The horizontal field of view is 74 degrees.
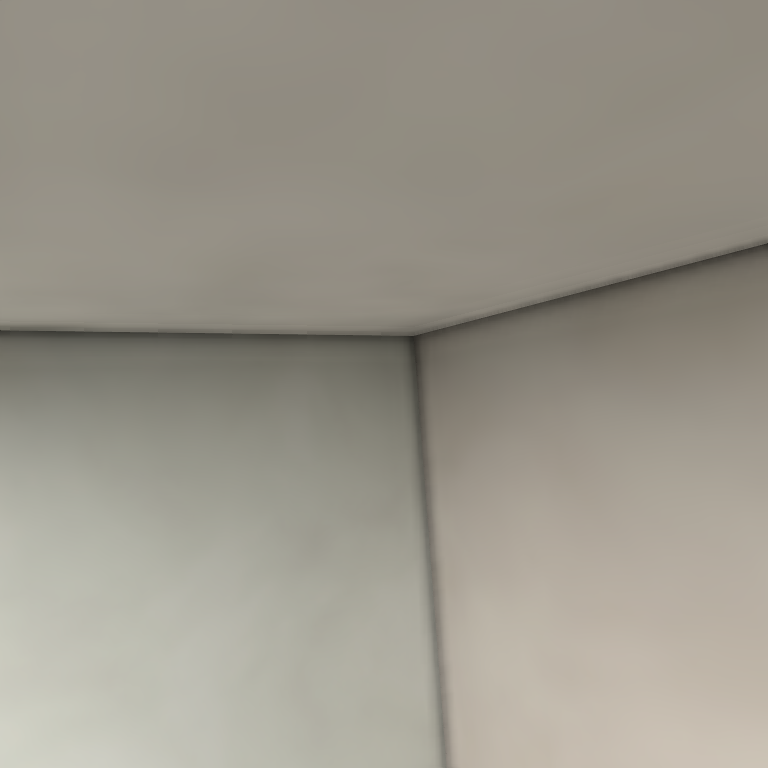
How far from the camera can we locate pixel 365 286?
62.8 centimetres

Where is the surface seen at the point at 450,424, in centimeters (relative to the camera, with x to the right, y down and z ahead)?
(13.7, 8.3, 103.7)

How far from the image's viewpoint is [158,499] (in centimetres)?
82.7

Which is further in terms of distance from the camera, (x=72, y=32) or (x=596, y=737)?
(x=596, y=737)

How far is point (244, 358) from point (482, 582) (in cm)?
62.2

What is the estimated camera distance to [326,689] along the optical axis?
37.79 inches

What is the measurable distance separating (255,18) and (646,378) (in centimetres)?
65.5

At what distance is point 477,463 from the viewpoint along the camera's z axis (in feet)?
3.197

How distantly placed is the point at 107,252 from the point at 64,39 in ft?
0.882

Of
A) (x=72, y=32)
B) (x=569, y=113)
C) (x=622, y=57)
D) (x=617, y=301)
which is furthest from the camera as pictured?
(x=617, y=301)

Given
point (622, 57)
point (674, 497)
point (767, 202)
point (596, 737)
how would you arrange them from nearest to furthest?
point (622, 57) < point (767, 202) < point (674, 497) < point (596, 737)

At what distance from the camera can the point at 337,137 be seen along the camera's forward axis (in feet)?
0.909

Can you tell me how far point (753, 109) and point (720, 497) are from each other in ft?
1.606

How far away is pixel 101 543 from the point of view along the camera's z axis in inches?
30.70

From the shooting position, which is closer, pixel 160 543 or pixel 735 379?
pixel 735 379

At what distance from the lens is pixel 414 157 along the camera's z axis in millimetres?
306

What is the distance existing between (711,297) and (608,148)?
0.401 metres

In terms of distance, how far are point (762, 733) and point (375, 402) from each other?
0.758 m

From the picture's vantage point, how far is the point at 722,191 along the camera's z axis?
399 mm

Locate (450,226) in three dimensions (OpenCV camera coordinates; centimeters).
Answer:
(5.7, -13.5, 43.3)

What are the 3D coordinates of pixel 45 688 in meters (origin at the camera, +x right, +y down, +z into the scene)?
(-0.489, 0.440, 0.729)

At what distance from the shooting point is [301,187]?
33.6cm
